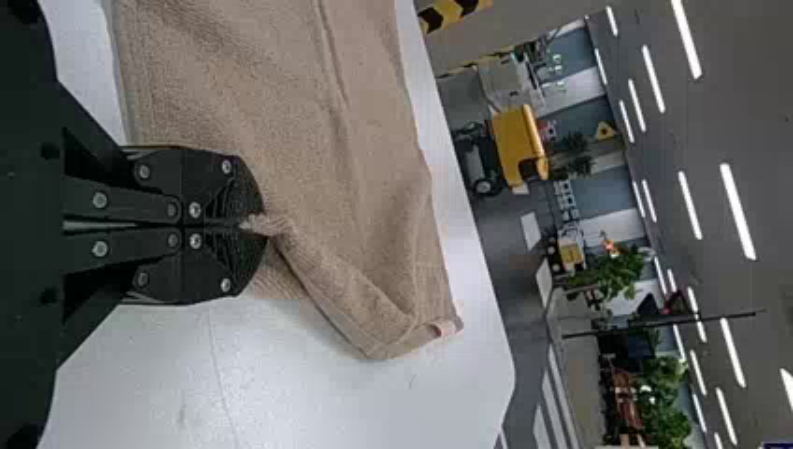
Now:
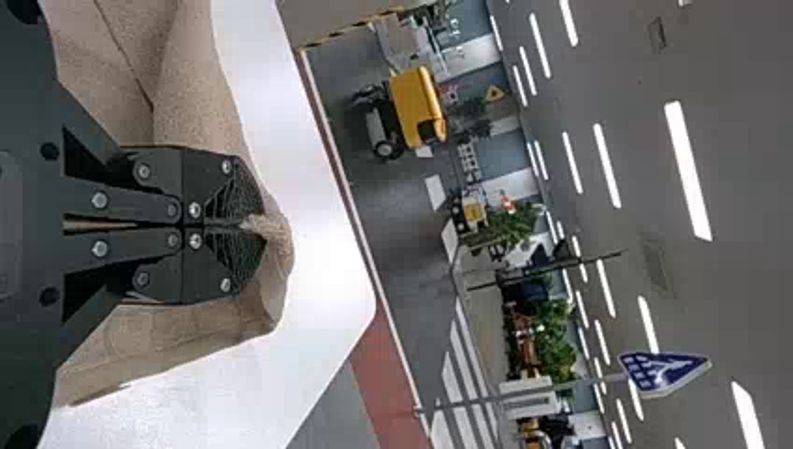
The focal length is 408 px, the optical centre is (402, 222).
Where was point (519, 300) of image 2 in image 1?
[619, 353]
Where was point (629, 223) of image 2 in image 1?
[767, 278]
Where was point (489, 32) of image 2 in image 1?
[593, 66]
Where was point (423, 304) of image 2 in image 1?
[516, 349]
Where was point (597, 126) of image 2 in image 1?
[725, 165]
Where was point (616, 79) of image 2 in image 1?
[752, 114]
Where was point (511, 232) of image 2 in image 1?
[613, 278]
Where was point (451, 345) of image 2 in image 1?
[543, 397]
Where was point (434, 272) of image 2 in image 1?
[527, 314]
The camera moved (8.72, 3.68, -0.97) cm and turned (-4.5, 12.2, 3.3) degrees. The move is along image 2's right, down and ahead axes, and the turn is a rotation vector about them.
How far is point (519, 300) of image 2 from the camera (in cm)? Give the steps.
Same point in image 1: (619, 353)
Lens distortion: small
Without the rotation = (619, 353) rotated by (4.5, -12.2, -3.3) degrees = (520, 300)
Parallax in x = 520 - 519 = 1 px, too small to triangulate
Depth ≈ 1379.9 cm
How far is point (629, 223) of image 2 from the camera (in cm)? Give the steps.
Same point in image 1: (767, 278)
Lens distortion: small
Without the rotation = (767, 278) rotated by (4.5, -12.2, -3.3) degrees = (634, 224)
Parallax in x = 634 - 629 = 5 px, too small to triangulate
Depth ≈ 575.7 cm
